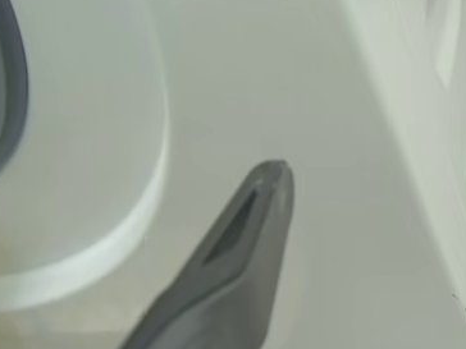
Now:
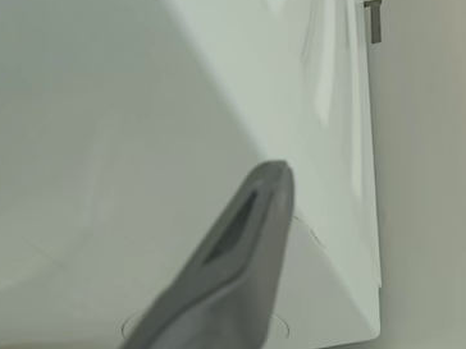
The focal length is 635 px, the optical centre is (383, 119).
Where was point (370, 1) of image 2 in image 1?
out of view
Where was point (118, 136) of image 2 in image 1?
[299, 202]
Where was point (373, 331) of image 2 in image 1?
out of view
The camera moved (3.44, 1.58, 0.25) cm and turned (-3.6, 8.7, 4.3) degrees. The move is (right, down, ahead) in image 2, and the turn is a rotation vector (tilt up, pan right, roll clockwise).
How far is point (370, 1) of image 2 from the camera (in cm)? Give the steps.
Same point in image 1: out of view, so can't triangulate
Depth ≈ 73.6 cm
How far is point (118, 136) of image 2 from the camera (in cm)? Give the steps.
Same point in image 1: (299, 202)
Lens distortion: small
With the camera's turn undone = (299, 202) rotated by (3.6, -8.7, -4.3) degrees = (204, 174)
Parallax in x = 204 - 118 = 86 px
Pixels from centre = 204 - 383 = -179 px
Depth = (focal length · move right - pixels from centre · move ahead) / parallax = (635 · 3.44 - (-179) · 0.25) / 86 = (2184.4 - (-44.75)) / 86 = 2229.15 / 86 = 25.9 cm
